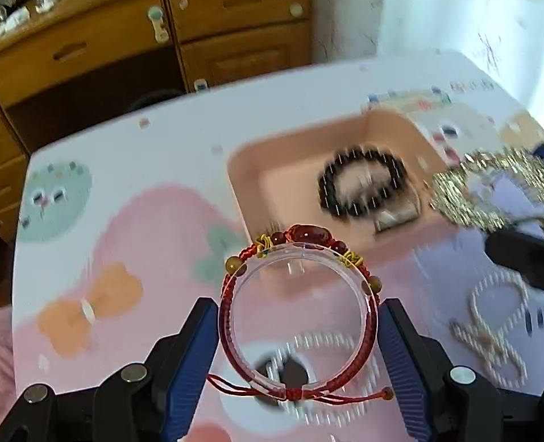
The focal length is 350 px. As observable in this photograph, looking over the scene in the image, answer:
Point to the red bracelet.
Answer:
(298,317)

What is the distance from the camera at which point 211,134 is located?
373 millimetres

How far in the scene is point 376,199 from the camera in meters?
0.27

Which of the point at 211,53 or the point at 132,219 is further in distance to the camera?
the point at 211,53

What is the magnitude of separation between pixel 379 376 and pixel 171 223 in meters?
0.22

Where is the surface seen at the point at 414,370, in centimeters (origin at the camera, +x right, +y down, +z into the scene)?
(3.5, 3.7, 7.6)

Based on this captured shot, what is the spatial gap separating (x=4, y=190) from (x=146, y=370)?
1129 mm

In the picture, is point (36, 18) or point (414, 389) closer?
point (414, 389)

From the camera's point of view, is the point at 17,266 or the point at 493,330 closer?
the point at 493,330

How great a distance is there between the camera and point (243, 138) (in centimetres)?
36.7

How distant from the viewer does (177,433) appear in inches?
2.75

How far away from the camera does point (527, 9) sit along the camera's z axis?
0.959ft

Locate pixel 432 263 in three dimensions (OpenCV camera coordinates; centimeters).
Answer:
(13.4, 3.6, 27.0)

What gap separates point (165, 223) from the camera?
1.021 feet

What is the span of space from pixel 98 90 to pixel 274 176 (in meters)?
1.03

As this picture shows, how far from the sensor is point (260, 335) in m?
0.25

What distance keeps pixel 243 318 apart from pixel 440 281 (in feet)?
0.53

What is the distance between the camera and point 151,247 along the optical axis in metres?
0.30
